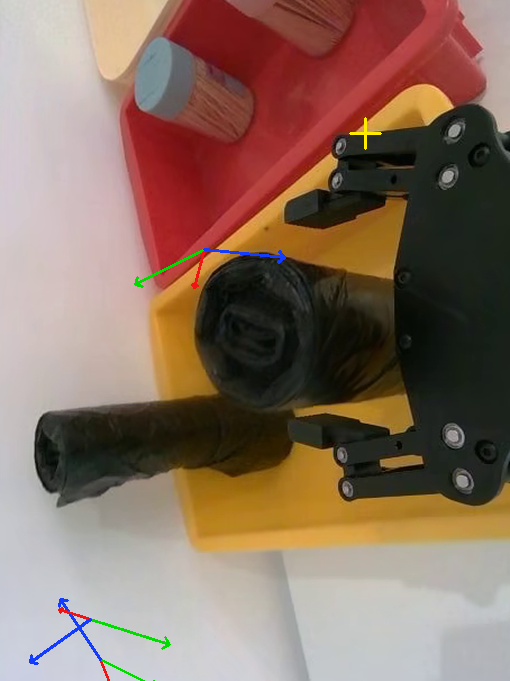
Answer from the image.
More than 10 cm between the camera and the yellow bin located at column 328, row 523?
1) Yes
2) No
1)
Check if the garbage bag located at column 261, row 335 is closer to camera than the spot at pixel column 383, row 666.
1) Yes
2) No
1)
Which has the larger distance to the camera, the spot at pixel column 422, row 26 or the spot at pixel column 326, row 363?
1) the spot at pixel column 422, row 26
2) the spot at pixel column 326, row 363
1)
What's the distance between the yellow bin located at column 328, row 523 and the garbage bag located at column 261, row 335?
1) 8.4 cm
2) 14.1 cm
2)
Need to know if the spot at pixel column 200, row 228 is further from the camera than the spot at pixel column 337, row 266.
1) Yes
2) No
1)
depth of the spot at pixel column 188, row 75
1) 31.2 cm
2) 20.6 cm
1)
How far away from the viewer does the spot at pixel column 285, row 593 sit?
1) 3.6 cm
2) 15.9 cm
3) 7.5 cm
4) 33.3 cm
4)
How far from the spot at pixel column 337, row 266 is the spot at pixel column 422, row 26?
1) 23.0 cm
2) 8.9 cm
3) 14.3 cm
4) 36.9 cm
3)
